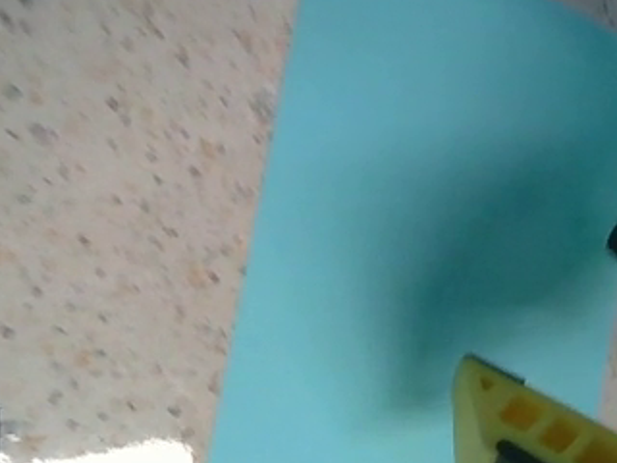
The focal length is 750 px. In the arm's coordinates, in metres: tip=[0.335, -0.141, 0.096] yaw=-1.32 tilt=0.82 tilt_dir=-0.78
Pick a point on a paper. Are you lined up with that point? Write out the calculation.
Paper: at (432, 186)
Going straight down, the gripper lands at: (52, 261)
Gap right in the image ≈ 0.120 m
Gap up in the image ≈ 0.003 m
Image right, in the arm's axes = (cos(yaw), sin(yaw)) = (cos(-1.32), sin(-1.32)) = (0.248, -0.969)
Image up, in the arm's axes = (-sin(yaw), cos(yaw)) = (0.969, 0.248)
Move = gap right · image right + gap up · image up = 0.120 · (0.248, -0.969) + 0.003 · (0.969, 0.248) = (0.033, -0.116) m
New position = tip + move = (0.335, -0.141) + (0.033, -0.116) = (0.368, -0.257) m
Length of the move = √(0.033² + (-0.116)²) = 0.121 m
Lined up (within 0.02 m)? 0.121 ≥ 0.02, so no
